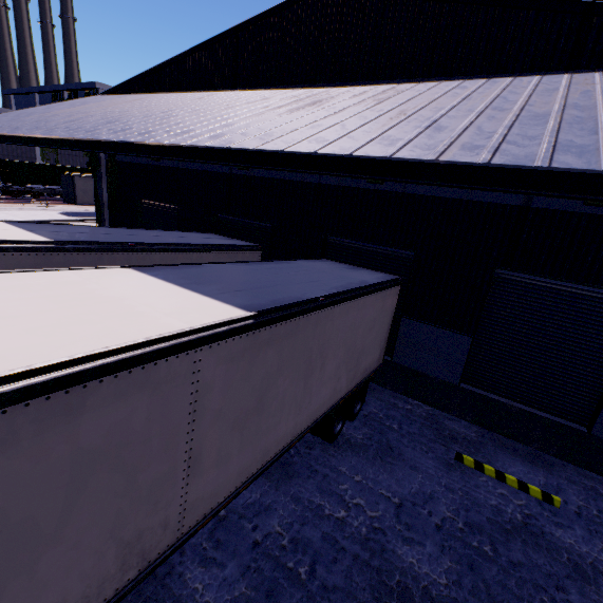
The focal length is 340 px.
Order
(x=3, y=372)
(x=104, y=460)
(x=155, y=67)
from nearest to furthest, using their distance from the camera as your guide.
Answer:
(x=3, y=372)
(x=104, y=460)
(x=155, y=67)

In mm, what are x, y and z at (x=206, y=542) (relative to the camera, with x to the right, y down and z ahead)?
(-1568, 3966, 5568)

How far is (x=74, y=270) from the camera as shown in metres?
4.68

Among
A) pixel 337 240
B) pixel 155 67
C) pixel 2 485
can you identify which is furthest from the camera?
pixel 155 67

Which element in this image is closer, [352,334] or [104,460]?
[104,460]

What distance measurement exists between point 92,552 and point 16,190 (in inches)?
1880

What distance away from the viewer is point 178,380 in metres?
3.33

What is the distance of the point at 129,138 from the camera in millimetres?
6072

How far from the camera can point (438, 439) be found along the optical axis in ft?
30.5

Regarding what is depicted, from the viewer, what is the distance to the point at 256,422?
15.9ft

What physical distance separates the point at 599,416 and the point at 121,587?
1006 centimetres

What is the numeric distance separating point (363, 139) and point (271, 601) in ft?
21.5

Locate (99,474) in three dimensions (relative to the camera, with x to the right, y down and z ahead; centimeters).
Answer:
(-171, 146, 285)

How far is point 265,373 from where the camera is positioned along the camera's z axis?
471cm

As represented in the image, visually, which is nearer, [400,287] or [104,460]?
[104,460]

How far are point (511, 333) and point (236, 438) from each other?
7.80 m

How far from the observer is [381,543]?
6.06 m

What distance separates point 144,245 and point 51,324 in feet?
18.7

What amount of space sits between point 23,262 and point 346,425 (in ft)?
26.8

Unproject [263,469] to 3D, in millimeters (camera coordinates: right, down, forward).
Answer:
(-609, 2682, 5405)

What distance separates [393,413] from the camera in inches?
402

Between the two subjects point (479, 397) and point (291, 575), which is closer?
point (291, 575)

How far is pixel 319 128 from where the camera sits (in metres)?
5.15
